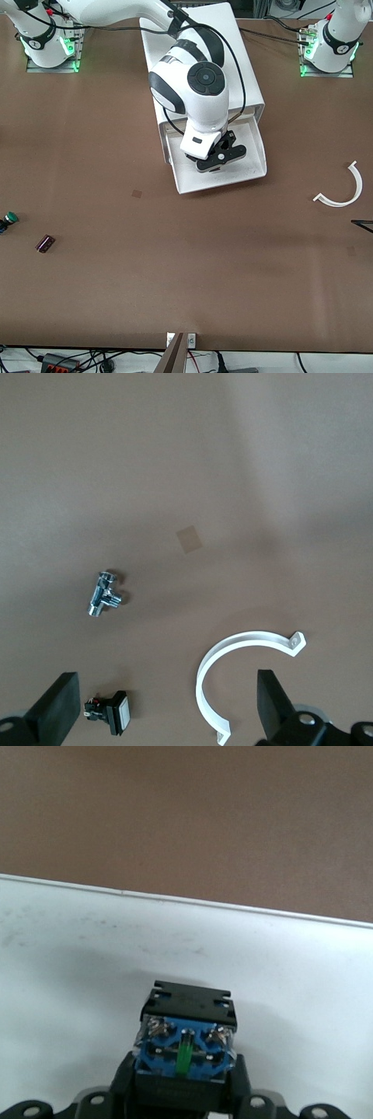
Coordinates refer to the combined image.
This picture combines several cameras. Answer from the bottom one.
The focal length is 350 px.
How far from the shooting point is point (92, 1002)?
19.4 cm

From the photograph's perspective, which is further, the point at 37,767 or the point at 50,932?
the point at 37,767

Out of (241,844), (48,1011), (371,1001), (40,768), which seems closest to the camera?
(371,1001)

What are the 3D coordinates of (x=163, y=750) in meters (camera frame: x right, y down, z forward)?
(-0.020, -0.160, 0.316)

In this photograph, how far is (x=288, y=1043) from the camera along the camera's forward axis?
0.182m

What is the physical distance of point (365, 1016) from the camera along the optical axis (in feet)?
0.576

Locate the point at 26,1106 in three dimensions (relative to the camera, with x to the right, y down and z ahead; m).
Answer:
(-0.051, 0.055, 0.114)

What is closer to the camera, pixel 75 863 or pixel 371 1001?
pixel 371 1001

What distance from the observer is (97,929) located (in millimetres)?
187

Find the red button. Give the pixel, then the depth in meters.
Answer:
(184, 1066), 0.123 meters

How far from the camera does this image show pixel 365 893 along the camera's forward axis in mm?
299

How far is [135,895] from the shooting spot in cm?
18.0

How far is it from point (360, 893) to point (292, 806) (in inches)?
3.80

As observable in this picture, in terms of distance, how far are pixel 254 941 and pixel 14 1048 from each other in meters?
0.149

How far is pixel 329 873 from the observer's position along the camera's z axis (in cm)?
30.2

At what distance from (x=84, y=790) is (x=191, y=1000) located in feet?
0.851

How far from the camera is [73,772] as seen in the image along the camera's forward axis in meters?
0.328

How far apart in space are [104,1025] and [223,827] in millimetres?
201
